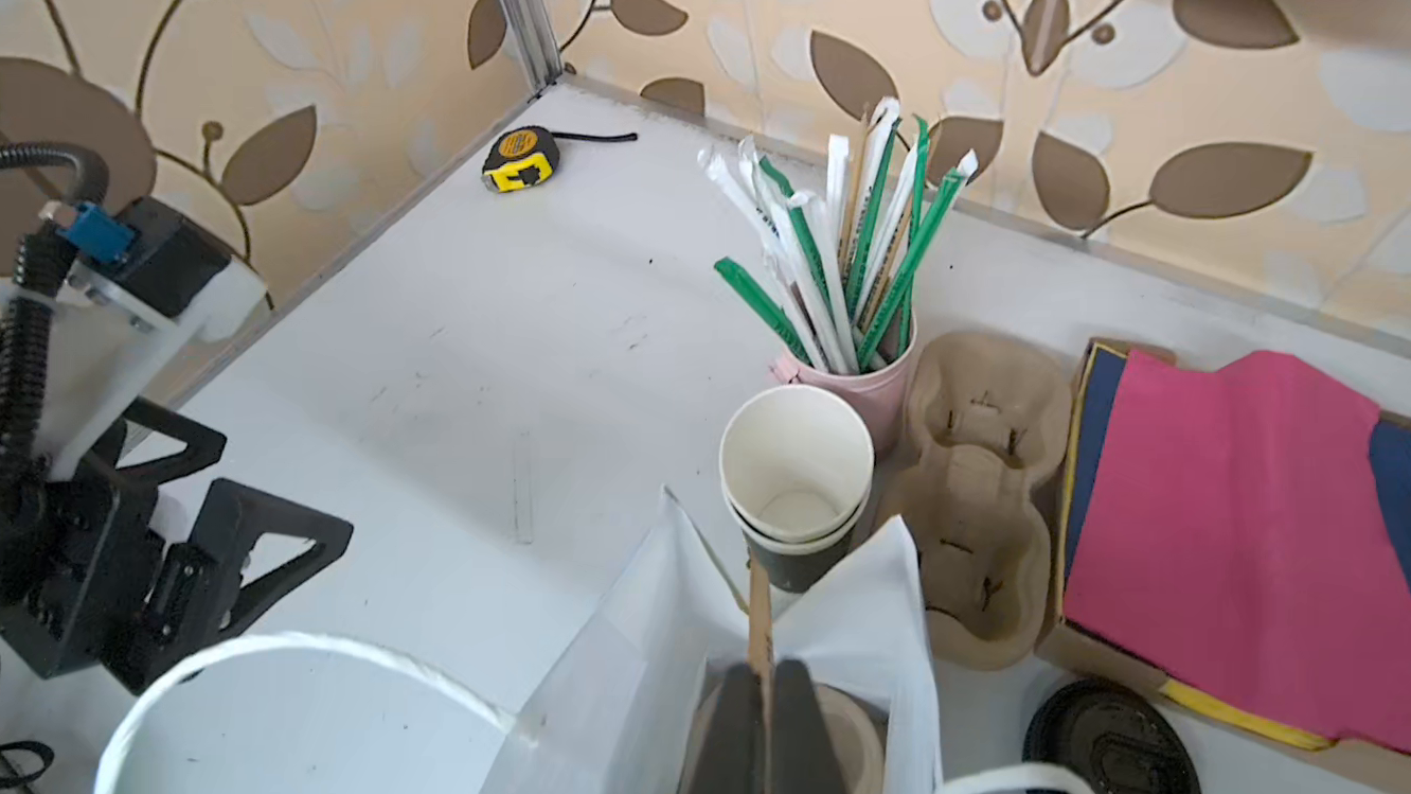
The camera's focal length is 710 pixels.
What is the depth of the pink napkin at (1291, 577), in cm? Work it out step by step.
Physical size ≈ 20.5 cm
Opposite edges: (1256, 715), (1342, 385)
Size in the image = sqrt((1342 - 1256)^2 + (715 - 385)^2) = 341 px
Depth = focal length * physical size / size in the image = 710 * 20.5 / 341 = 42.7 cm
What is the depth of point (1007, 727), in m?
0.425
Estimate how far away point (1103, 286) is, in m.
0.625
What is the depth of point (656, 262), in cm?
70.2
